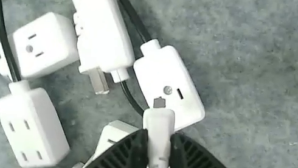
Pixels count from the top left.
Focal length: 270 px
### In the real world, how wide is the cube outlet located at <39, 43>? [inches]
About 1.8 inches, judging by the image.

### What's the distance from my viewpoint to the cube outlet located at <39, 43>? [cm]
It's about 18.3 centimetres away.

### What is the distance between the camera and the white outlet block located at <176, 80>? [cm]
It's about 17.1 centimetres away.

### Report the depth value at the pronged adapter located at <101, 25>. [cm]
Maybe 16.9 centimetres.

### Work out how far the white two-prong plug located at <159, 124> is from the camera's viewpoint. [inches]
The camera is 5.3 inches from the white two-prong plug located at <159, 124>.

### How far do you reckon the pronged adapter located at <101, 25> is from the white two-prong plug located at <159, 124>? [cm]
I'd say 7.7 centimetres.

